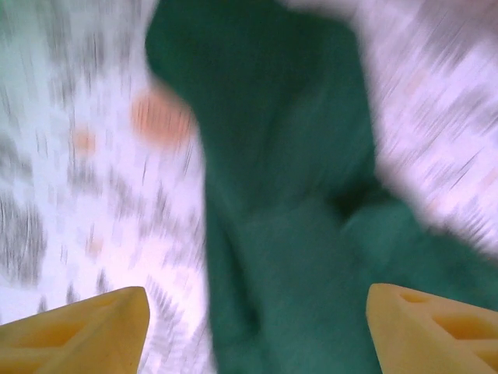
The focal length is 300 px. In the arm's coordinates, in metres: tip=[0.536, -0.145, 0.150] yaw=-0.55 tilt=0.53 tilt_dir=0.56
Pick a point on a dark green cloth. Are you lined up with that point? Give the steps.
Dark green cloth: pixel (306, 230)
Where the gripper would land: (212, 241)
Offset right in the image ≈ 0.064 m
Offset up in the image ≈ 0.007 m
Image right, in the arm's axes = (cos(yaw), sin(yaw)) = (cos(-0.55), sin(-0.55)) = (0.853, -0.523)
Image up, in the arm's axes = (-sin(yaw), cos(yaw)) = (0.523, 0.853)
Move = offset right × image right + offset up × image up = 0.064 × (0.853, -0.523) + 0.007 × (0.523, 0.853) = (0.058, -0.028) m
New position = tip + move = (0.536, -0.145) + (0.058, -0.028) = (0.594, -0.173) m
Length of the move = √(0.058² + (-0.028)²) = 0.064 m
Lined up (within 0.02 m)? 0.064 ≥ 0.02, so no
